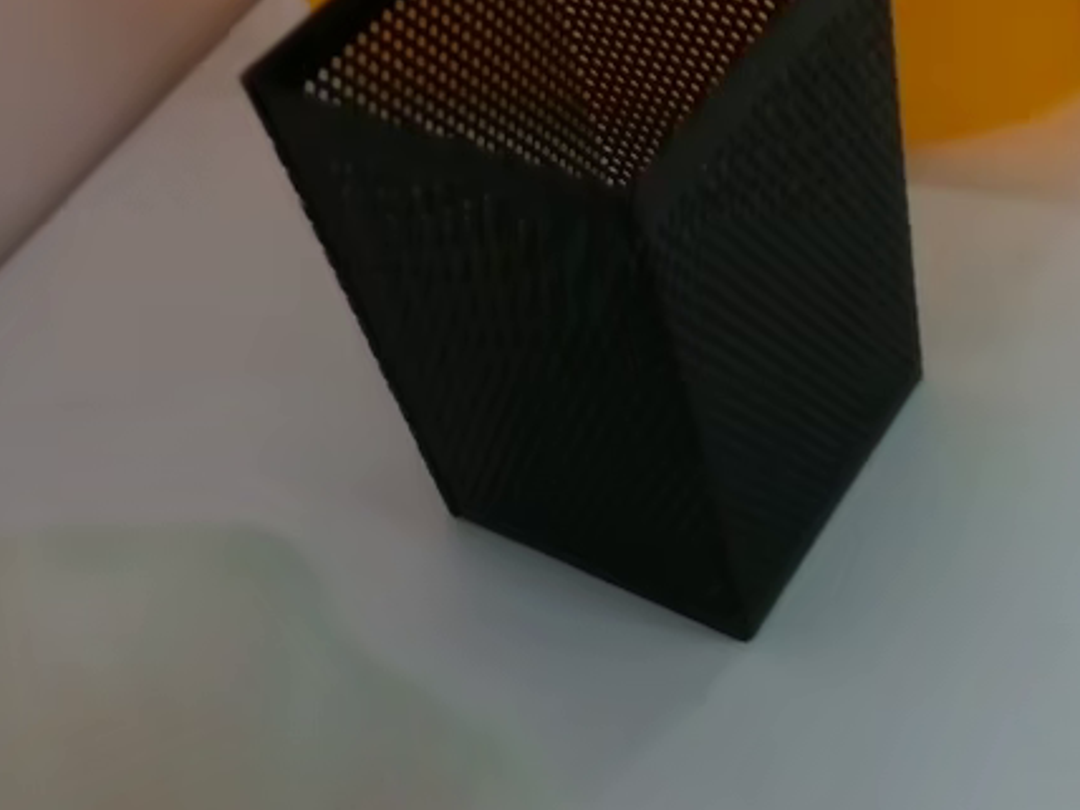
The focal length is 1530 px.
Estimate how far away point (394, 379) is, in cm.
27.0
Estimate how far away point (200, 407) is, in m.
0.34
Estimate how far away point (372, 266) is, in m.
0.24
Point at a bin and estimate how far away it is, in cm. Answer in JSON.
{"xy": [589, 132], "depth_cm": 29.8}
